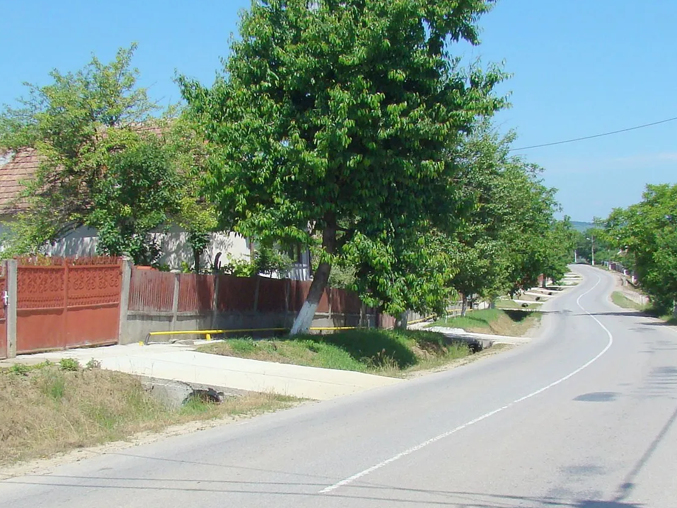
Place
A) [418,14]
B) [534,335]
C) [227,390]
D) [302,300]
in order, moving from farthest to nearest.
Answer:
[534,335] → [302,300] → [418,14] → [227,390]

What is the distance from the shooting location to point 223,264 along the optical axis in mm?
30461

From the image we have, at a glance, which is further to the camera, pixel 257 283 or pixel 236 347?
pixel 257 283

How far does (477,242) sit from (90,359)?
79.1 feet

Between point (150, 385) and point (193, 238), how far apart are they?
36.3 ft

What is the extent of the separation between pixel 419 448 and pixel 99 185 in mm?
16113

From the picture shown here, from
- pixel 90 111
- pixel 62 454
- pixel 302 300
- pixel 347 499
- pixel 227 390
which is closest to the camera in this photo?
pixel 347 499

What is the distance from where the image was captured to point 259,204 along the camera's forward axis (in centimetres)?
2237

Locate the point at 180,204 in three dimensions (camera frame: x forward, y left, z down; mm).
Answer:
(25454, 4402, -1359)

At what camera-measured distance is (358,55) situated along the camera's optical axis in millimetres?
21214

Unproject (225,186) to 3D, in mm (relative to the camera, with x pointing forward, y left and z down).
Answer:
(22144, 2738, -1620)

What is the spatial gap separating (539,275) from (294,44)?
48.8 m

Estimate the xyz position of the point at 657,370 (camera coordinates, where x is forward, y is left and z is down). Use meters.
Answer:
(25.44, -8.94, 3.25)

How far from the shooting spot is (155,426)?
534 inches

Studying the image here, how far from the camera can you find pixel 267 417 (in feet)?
49.0

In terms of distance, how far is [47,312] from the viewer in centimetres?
1865

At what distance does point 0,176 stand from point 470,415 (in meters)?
21.5

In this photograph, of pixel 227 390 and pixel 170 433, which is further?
pixel 227 390

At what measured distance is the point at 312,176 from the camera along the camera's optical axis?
71.6 ft

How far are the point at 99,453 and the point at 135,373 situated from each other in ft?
17.2

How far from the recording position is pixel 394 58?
22.2m

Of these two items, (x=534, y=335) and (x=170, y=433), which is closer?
(x=170, y=433)

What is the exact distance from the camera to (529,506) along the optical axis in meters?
8.66
